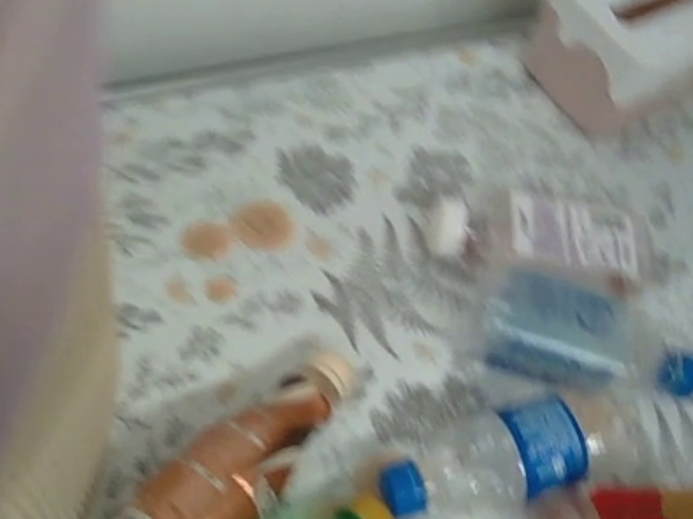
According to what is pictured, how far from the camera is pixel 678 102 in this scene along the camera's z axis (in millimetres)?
630

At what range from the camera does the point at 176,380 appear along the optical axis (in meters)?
0.41

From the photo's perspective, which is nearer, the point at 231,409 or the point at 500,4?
the point at 231,409

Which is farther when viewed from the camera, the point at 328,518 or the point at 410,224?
the point at 410,224

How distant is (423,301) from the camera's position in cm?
47.4

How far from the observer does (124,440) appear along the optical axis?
1.276ft

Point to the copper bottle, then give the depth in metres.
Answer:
[222,472], 0.335 metres

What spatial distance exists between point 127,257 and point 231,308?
7.4cm

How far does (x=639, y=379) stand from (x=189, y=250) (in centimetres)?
31.4

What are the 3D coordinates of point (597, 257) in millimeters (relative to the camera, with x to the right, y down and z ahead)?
(173, -1, 470)

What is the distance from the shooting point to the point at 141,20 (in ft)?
1.69

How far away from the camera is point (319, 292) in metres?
0.46

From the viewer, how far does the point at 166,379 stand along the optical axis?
412 mm

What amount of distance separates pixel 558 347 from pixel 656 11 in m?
0.32

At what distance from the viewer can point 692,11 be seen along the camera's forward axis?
0.57 m

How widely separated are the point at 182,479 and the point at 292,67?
355 mm

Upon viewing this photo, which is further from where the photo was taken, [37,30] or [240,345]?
[240,345]

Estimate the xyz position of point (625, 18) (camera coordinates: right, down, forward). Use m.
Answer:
(0.221, -0.191, 0.549)
